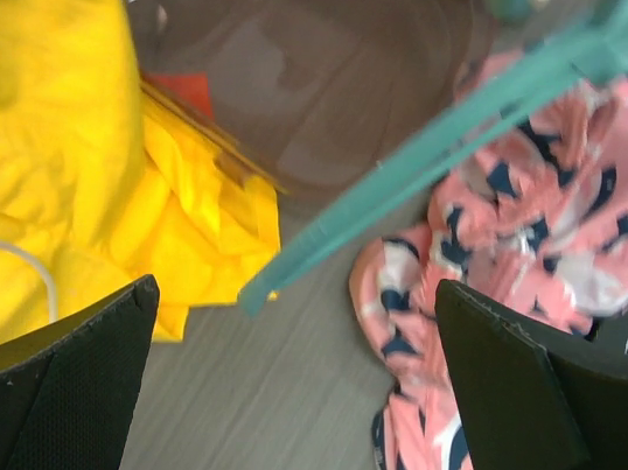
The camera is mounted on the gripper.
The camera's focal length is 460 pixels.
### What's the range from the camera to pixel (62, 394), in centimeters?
8.9 centimeters.

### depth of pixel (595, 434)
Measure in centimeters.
7.0 centimeters.

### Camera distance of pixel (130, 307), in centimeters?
12.4 centimeters.

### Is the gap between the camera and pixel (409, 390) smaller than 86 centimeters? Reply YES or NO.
YES.

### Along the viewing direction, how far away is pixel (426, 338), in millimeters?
371 millimeters.

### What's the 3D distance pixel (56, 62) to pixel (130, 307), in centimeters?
24.8 centimeters.

